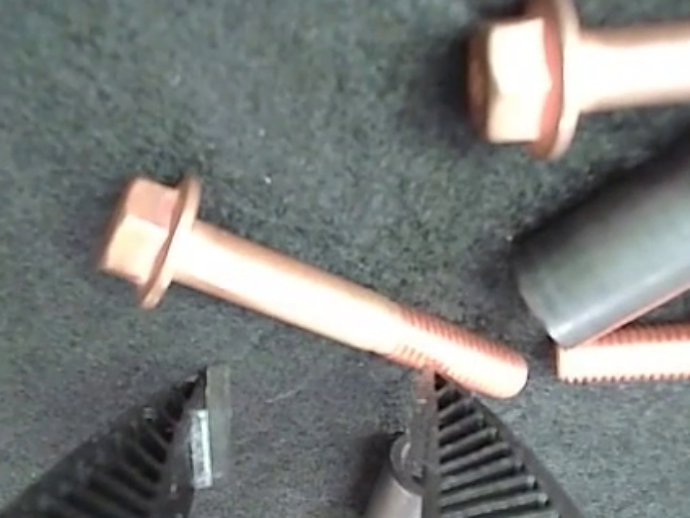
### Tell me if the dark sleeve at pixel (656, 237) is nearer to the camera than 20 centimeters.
yep

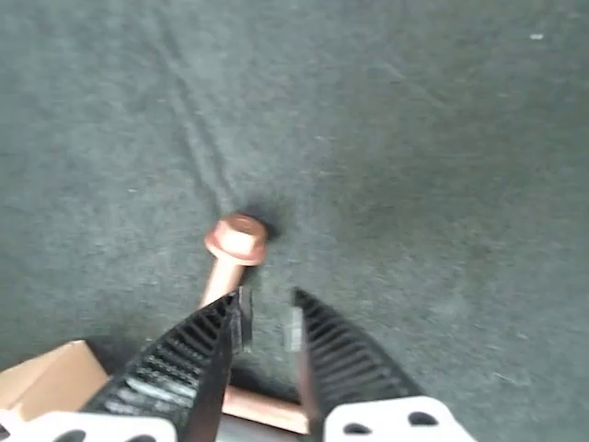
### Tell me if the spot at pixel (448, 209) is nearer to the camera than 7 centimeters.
nope

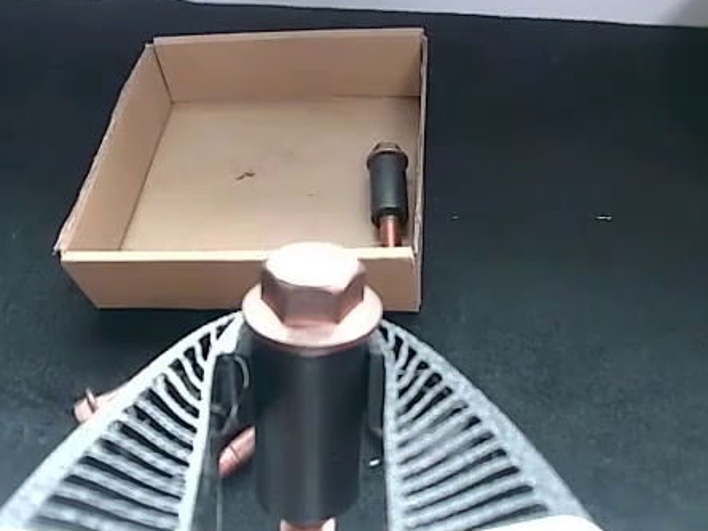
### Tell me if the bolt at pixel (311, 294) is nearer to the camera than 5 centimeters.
nope

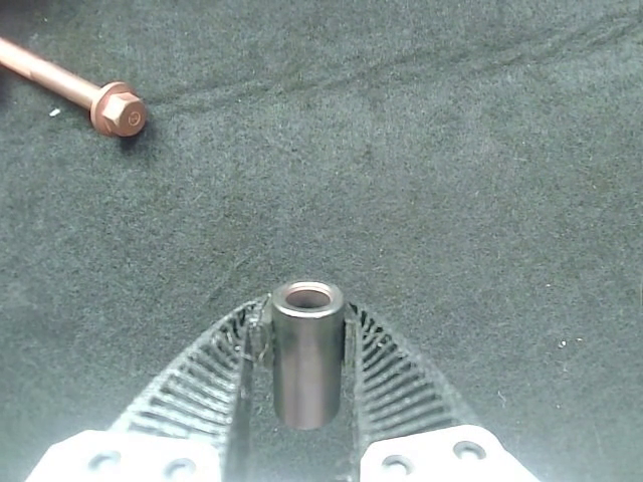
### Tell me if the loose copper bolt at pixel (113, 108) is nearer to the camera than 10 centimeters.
nope

